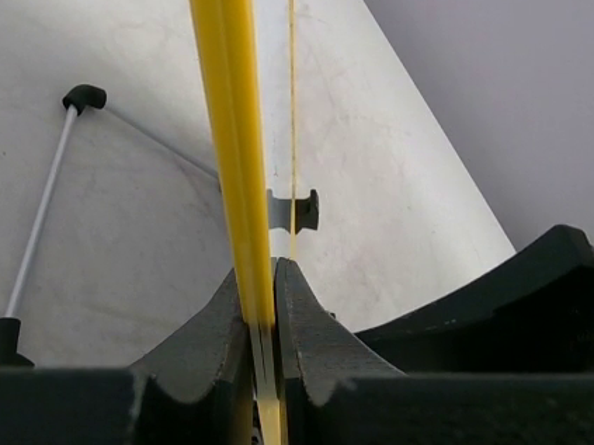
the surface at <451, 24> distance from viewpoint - 769 mm
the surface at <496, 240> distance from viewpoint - 749 mm
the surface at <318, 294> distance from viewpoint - 386 mm
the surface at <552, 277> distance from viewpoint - 198 mm
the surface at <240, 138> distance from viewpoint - 66 mm
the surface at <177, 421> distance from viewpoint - 44 mm
